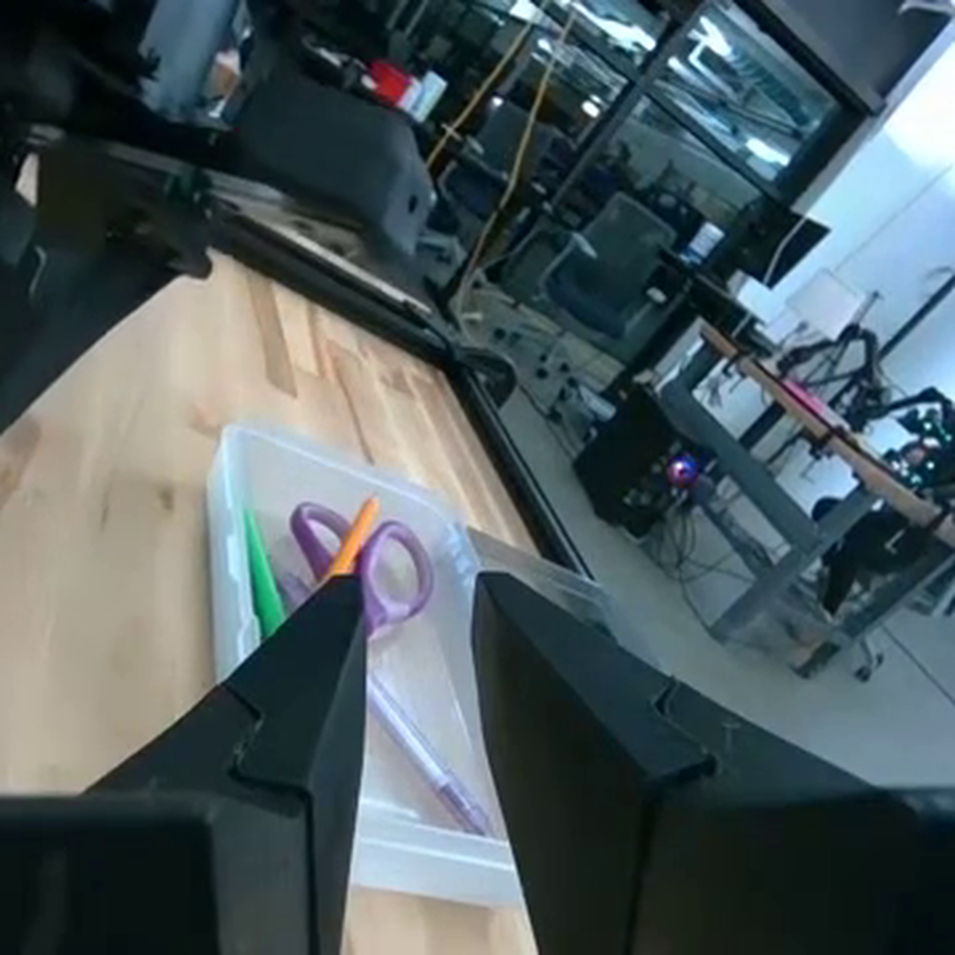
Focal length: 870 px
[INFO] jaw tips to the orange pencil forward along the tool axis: 29.4cm
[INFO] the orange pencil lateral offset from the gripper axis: Left: 0.4cm
